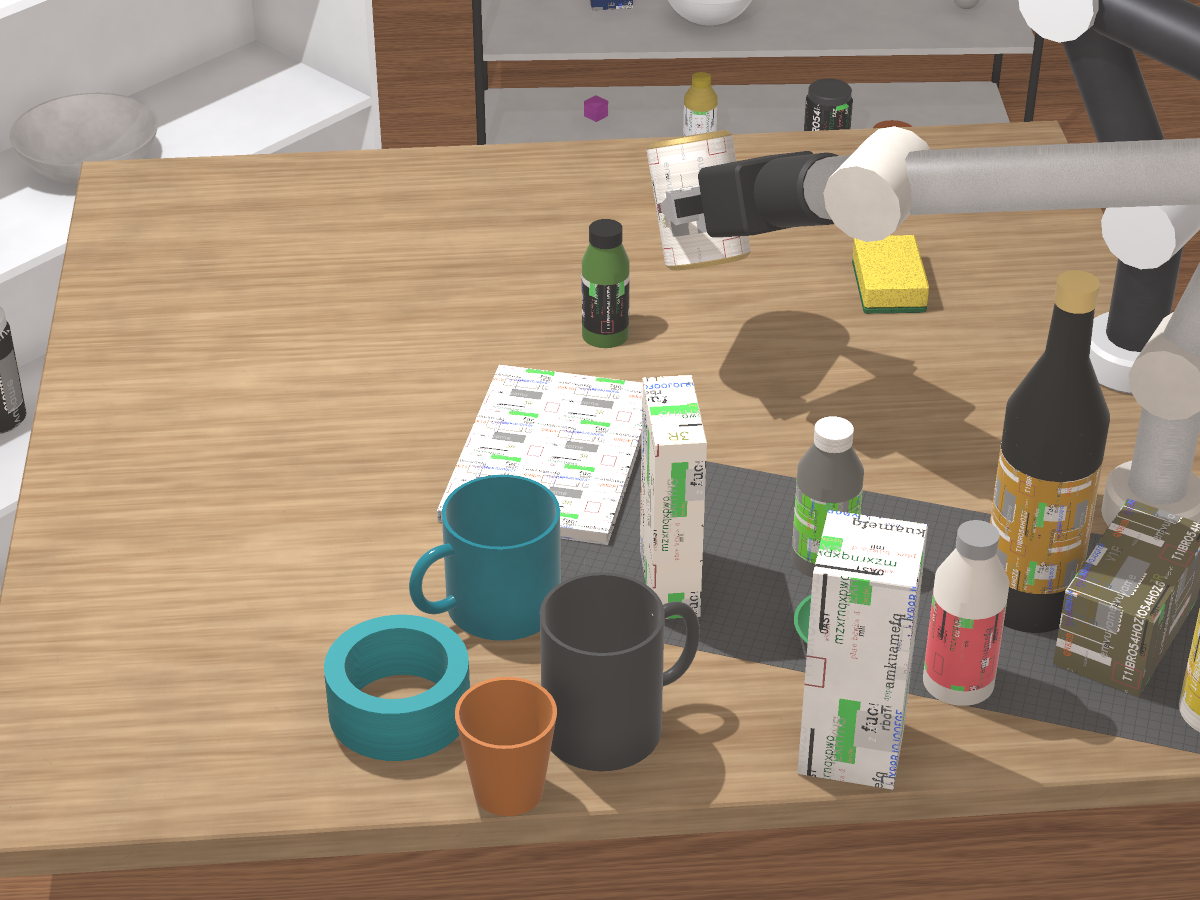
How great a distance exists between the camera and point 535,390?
6.500 ft

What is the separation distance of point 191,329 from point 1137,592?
35.50 inches

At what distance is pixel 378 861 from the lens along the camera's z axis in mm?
2408

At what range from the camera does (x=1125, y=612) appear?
1657mm

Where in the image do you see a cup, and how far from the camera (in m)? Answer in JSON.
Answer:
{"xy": [506, 724], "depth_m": 1.615}

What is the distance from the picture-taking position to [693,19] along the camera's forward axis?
346.0cm

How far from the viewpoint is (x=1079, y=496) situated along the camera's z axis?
1.673 metres

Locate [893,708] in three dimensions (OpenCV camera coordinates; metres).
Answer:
(0.205, 0.180, 1.571)

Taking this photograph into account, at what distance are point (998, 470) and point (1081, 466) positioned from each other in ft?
0.233

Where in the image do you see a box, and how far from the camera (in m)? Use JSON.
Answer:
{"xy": [860, 647], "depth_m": 1.544}

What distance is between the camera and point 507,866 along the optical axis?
240.3 cm

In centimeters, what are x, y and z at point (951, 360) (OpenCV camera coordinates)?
(31.8, -8.1, 204.0)

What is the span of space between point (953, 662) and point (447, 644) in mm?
374

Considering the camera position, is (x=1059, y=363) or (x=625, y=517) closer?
(x=1059, y=363)

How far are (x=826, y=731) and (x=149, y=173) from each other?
1.053 meters

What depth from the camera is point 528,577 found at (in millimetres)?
1711

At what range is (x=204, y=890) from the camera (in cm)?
237.6

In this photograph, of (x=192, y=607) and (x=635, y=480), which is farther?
(x=635, y=480)
